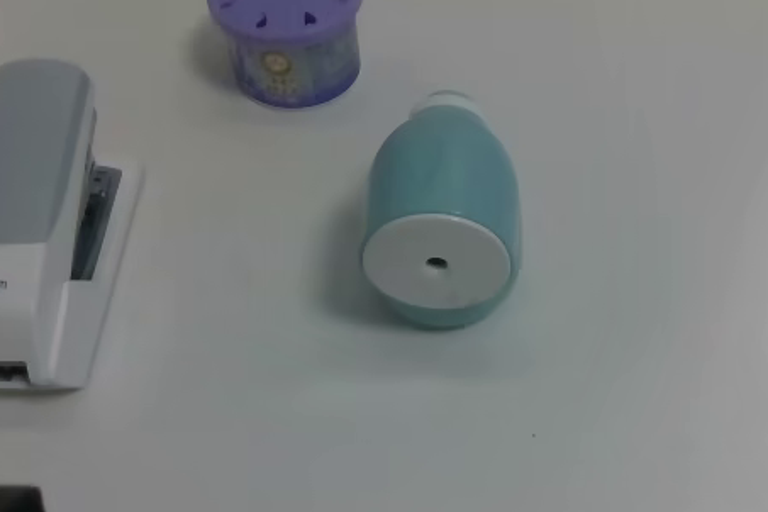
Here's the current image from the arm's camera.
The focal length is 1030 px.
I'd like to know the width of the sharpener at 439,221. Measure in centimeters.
6.3 centimeters.

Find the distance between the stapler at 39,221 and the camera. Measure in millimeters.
391 millimeters.

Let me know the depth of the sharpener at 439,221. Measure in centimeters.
38.9 centimeters.

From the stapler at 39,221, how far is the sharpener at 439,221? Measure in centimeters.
15.0 centimeters.

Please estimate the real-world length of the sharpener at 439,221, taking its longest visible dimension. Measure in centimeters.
10.1 centimeters.

